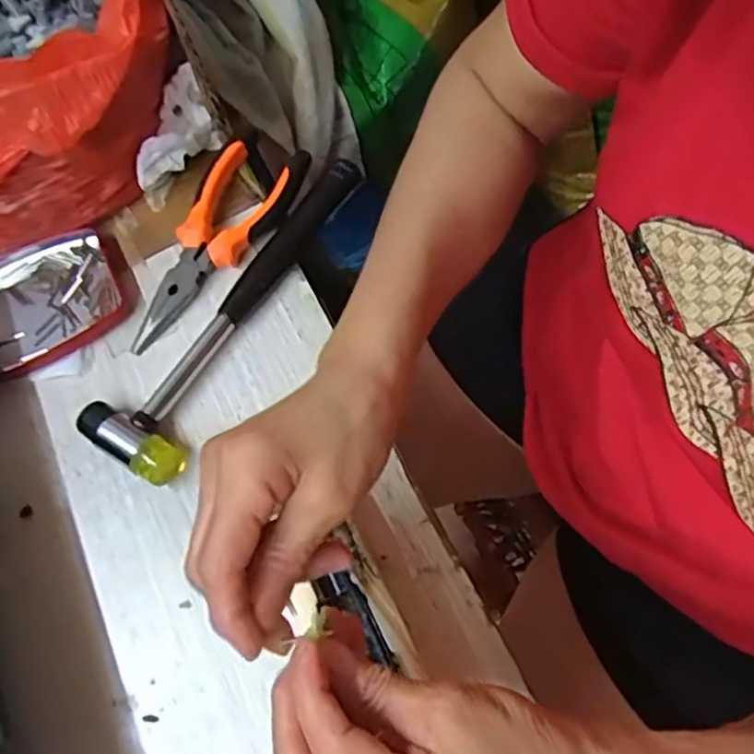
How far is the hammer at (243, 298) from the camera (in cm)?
41.8
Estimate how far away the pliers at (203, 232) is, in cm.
43.7
